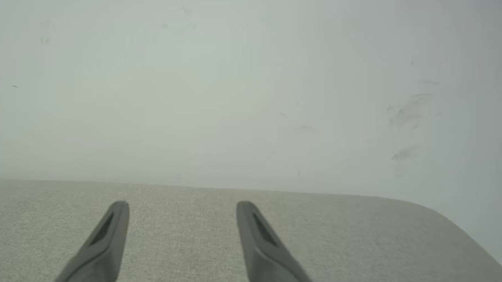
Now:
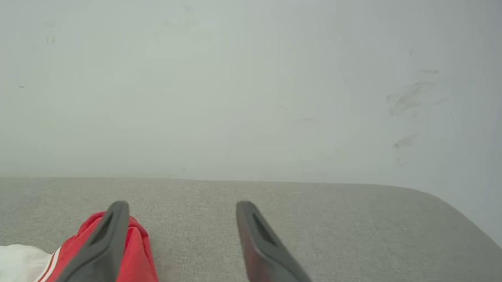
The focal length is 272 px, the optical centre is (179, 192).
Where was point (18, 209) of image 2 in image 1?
[4, 214]
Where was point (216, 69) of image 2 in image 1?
[215, 75]
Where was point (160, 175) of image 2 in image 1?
[155, 180]
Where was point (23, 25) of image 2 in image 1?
[17, 23]
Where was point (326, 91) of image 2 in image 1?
[325, 100]
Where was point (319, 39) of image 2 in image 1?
[320, 47]
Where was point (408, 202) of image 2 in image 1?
[407, 216]
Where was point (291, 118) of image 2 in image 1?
[290, 127]
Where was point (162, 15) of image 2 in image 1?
[161, 17]
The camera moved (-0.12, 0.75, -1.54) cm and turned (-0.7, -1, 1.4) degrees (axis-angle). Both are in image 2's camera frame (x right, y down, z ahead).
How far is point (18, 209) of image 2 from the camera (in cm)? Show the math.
Same point in image 1: (4, 214)
Lens distortion: small
Without the rotation = (4, 214) rotated by (0.7, 1, -1.4) degrees = (11, 215)
Disparity in x = 11 - 18 = -7 px, too small to triangulate
Depth ≈ 43.5 cm
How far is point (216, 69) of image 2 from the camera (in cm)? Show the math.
Same point in image 1: (215, 75)
Lens distortion: small
Without the rotation = (215, 75) rotated by (0.7, 1, -1.4) degrees = (217, 70)
Disparity in x = 217 - 216 = 1 px, too small to triangulate
Depth ≈ 54.9 cm
